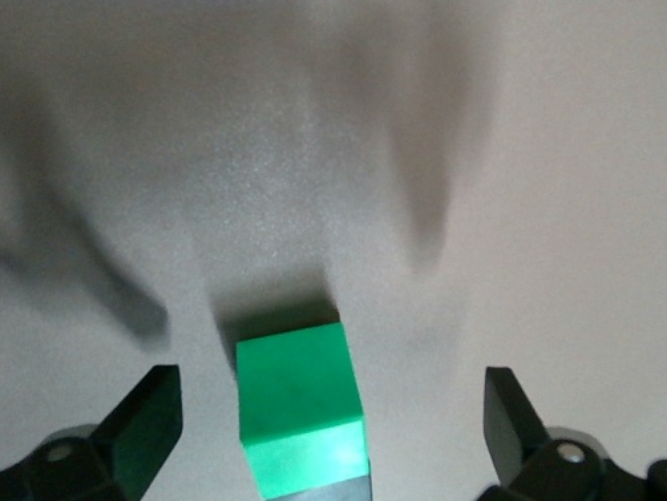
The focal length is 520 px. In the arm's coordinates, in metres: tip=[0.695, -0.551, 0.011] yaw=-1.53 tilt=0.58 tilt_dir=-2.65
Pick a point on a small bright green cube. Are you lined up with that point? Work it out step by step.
Small bright green cube: pixel (302, 425)
Spot straight below the gripper: (333, 399)
Error right in the picture ≈ -0.012 m
Error up in the picture ≈ 0.020 m, after correcting for the viewing angle (in raw pixels, the point is below the landing spot)
Picture right, in the arm's axes = (cos(yaw), sin(yaw)) = (cos(-1.53), sin(-1.53)) = (0.041, -0.999)
Picture up, in the arm's axes = (-sin(yaw), cos(yaw)) = (0.999, 0.041)
Move = error right × picture right + error up × picture up = -0.012 × (0.041, -0.999) + 0.020 × (0.999, 0.041) = (0.019, 0.013) m
Goal = tip + move = (0.695, -0.551) + (0.019, 0.013) = (0.714, -0.538) m
Distance to move = √(0.019² + 0.013²) = 0.023 m
Lined up (within 0.02 m)? 0.023 ≥ 0.02, so no
